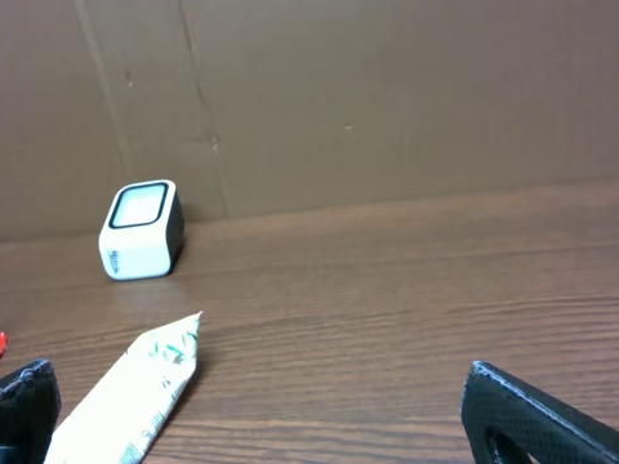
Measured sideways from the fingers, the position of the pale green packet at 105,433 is 10.4 cm to the left.
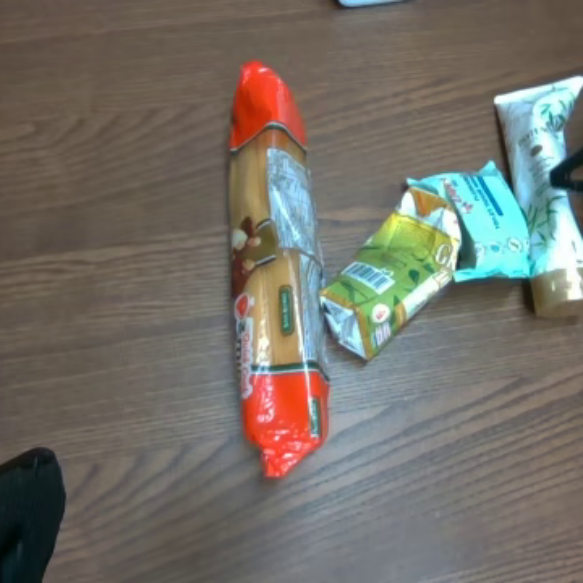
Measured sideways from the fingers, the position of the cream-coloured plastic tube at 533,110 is 16.9 cm to the right.
